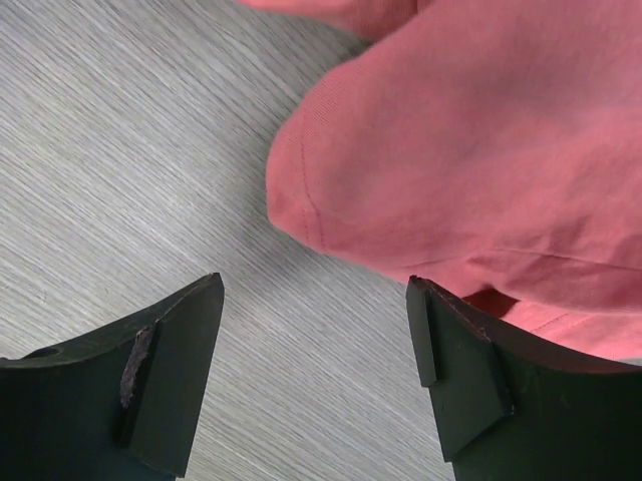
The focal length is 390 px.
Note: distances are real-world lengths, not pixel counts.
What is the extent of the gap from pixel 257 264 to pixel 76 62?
10.4cm

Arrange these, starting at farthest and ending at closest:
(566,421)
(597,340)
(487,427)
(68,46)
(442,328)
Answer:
1. (597,340)
2. (68,46)
3. (442,328)
4. (487,427)
5. (566,421)

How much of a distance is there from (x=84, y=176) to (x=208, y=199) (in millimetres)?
51

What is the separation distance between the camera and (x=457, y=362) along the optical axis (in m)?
0.101

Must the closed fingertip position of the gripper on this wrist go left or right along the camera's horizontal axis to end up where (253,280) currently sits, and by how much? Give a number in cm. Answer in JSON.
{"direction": "left", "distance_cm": 2.9}

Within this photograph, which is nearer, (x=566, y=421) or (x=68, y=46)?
(x=566, y=421)

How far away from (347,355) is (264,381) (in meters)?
0.046

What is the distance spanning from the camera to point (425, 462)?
23.4cm

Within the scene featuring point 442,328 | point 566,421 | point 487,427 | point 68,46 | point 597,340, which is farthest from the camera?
point 597,340

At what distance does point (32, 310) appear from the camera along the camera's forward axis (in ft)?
0.610

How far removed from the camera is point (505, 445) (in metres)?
0.076

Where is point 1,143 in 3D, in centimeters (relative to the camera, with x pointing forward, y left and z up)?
(15.5, 12.8, 3.8)

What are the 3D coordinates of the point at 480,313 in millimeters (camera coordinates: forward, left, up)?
(104, -42, -19)

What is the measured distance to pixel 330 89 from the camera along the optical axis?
12.4 centimetres

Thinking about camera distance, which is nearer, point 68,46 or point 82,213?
point 68,46

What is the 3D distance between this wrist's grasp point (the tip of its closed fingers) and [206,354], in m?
0.045

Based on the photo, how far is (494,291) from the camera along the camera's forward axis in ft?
0.540

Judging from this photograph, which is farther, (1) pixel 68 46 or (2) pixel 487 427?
(1) pixel 68 46

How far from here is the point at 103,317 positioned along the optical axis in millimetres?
188

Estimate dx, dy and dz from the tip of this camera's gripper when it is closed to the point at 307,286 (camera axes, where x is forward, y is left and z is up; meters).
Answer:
(0.034, 0.004, -0.003)

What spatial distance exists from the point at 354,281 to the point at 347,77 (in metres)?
0.094

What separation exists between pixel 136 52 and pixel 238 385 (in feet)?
0.528

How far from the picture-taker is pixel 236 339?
0.639ft

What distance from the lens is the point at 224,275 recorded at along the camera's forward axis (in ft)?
0.592

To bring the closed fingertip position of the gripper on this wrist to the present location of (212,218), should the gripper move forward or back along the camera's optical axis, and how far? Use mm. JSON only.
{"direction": "forward", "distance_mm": 20}

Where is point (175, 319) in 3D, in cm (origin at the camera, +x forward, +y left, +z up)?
(10.2, 3.8, -2.1)

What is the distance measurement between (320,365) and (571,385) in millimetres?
158
